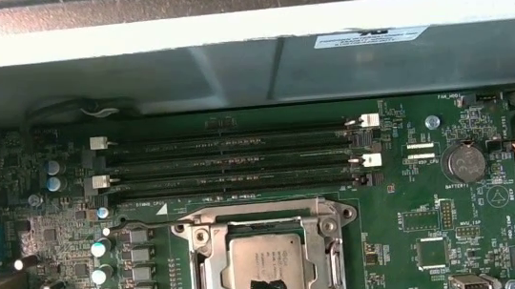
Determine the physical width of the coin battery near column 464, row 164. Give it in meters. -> about 0.02 meters
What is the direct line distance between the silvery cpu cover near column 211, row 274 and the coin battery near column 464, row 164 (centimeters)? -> about 15 centimeters
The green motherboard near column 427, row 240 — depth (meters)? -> about 0.21 meters
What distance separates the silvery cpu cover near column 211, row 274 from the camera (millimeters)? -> about 201 millimeters
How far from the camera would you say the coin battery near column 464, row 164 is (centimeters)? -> about 20 centimeters
